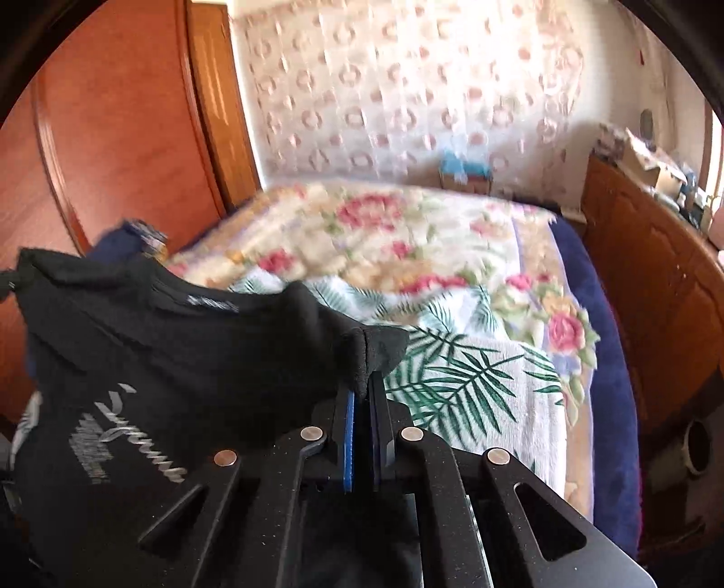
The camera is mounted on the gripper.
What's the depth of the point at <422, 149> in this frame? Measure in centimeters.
152.1 cm

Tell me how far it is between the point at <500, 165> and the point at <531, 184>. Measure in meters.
0.237 m

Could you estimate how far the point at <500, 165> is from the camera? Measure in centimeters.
140.6 cm

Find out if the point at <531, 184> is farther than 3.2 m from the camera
no

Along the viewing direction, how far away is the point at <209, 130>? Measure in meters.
0.926 m

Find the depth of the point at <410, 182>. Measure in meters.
1.697 m

